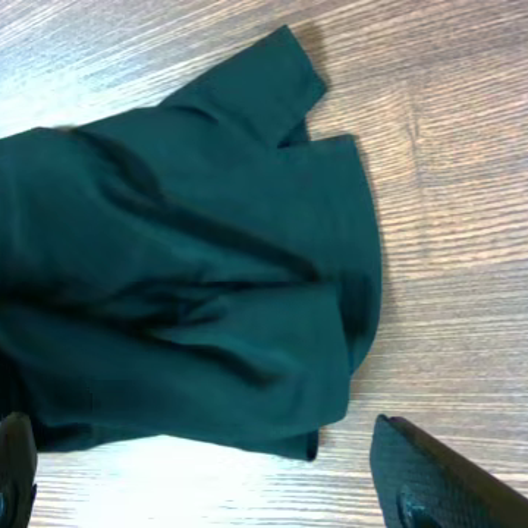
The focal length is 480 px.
How far apart are the jaw tips and the cloth at pixel 112,283, in cm? Leave out the unit.
24
